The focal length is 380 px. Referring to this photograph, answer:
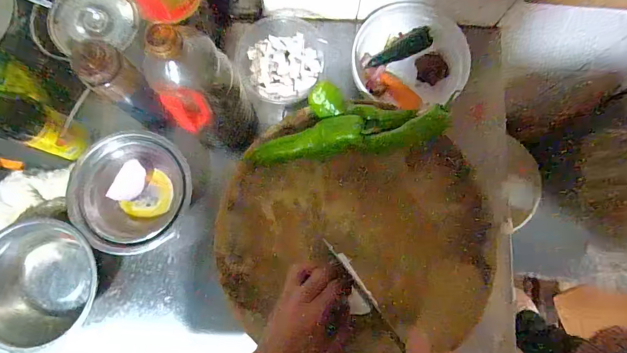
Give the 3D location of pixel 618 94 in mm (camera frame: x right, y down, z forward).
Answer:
(707, -191, 878)

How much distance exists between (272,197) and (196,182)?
0.530ft

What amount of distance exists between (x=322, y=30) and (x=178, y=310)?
535mm

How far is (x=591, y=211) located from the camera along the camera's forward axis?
3.112 ft

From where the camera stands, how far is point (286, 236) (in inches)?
21.46

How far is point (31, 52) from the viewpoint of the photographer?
23.05 inches

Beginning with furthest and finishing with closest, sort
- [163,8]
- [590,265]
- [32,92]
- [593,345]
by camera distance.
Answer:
[590,265] > [593,345] > [32,92] > [163,8]

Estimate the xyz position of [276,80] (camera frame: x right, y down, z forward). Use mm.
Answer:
(-60, -156, 619)

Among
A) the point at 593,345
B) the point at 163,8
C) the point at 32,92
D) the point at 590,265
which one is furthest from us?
the point at 590,265

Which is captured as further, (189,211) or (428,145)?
(189,211)

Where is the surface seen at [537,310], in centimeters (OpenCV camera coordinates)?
(82.7, 49.2, 139.8)

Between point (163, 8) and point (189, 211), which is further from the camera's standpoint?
point (189, 211)

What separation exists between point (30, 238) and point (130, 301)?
191 millimetres

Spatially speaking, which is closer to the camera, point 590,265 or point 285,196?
point 285,196

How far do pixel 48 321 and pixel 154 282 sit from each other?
0.184 m

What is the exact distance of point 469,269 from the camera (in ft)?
1.730

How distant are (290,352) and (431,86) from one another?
1.565 feet

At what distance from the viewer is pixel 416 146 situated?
52.8 centimetres

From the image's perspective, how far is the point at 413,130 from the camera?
20.56 inches

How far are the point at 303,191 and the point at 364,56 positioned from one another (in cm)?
27.4

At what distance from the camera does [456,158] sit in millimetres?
528

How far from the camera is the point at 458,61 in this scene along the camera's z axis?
62.6 cm

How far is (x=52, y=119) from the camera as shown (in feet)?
1.776
